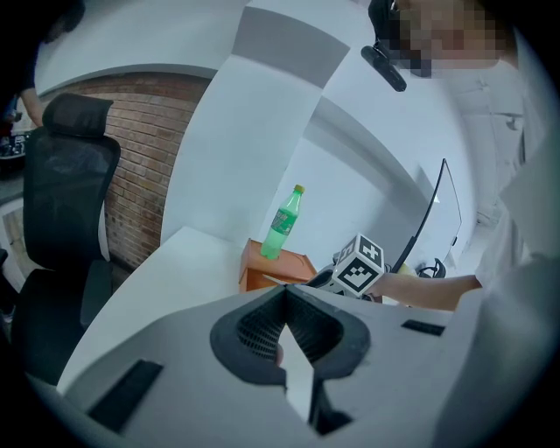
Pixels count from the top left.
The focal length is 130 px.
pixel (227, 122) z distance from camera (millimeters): 382
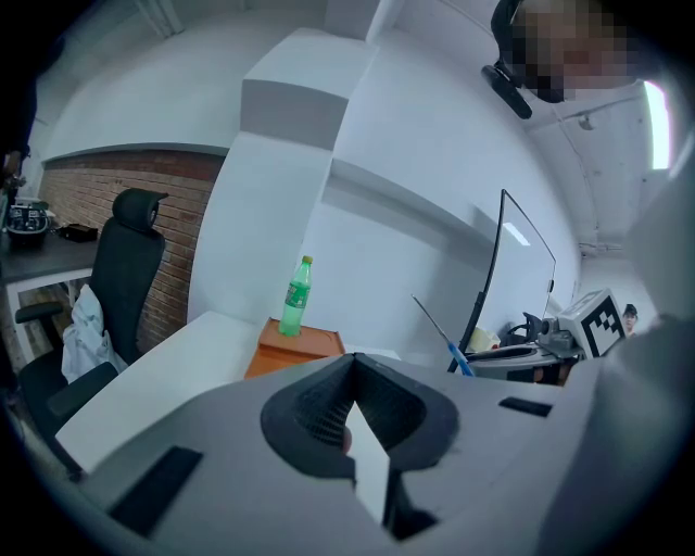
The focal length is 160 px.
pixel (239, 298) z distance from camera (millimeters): 540
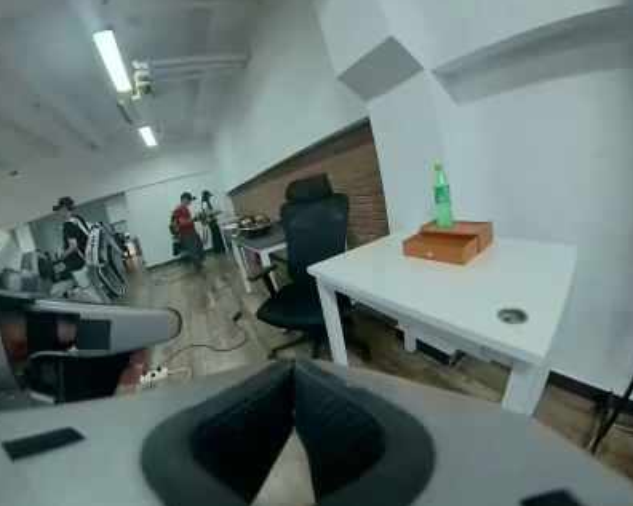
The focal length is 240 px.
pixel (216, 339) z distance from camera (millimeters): 1925
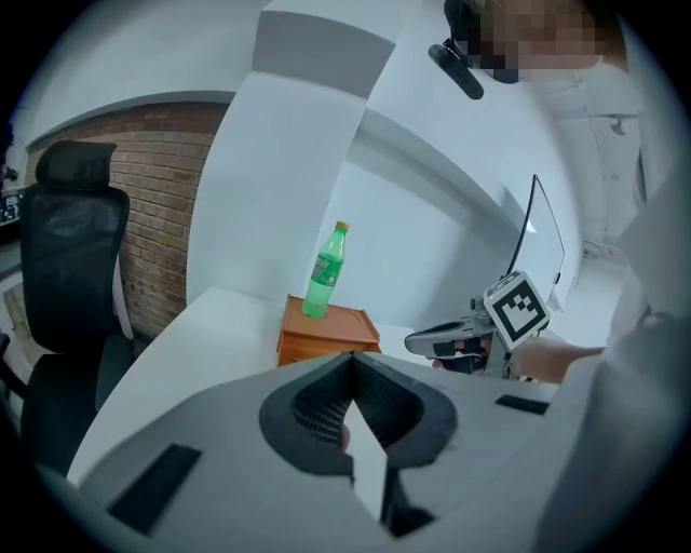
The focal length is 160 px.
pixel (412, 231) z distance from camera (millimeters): 735
